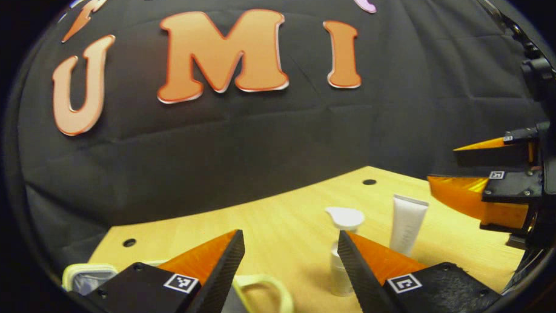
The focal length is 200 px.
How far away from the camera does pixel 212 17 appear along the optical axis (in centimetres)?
42.6

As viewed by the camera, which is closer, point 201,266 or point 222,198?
point 201,266

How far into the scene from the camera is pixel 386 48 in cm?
68.2

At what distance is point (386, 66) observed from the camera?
71.1 cm

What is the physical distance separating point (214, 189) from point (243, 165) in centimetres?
12.9

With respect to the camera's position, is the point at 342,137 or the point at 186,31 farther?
the point at 342,137

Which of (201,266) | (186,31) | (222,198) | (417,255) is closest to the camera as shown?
(201,266)

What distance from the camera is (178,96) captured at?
0.471 m

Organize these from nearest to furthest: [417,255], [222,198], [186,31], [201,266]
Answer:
[201,266], [417,255], [186,31], [222,198]

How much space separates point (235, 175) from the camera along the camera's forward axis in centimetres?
60.5

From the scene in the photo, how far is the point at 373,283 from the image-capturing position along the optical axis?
0.066 metres

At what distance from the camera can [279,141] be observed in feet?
2.049

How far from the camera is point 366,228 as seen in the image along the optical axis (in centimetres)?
42.9

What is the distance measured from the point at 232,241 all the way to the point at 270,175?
524 mm

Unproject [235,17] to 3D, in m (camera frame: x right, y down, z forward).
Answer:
(-0.144, -0.499, 0.454)

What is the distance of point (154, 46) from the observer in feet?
1.299

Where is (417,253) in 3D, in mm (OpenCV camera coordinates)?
(291, 238, 281)

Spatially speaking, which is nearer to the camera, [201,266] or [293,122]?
[201,266]

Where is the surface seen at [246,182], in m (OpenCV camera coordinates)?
(-0.105, 0.097, 0.625)

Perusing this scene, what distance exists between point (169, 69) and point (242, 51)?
8.89 inches

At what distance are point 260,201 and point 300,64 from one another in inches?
21.61

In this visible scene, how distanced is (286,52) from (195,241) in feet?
2.317

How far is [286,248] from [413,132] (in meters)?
0.829
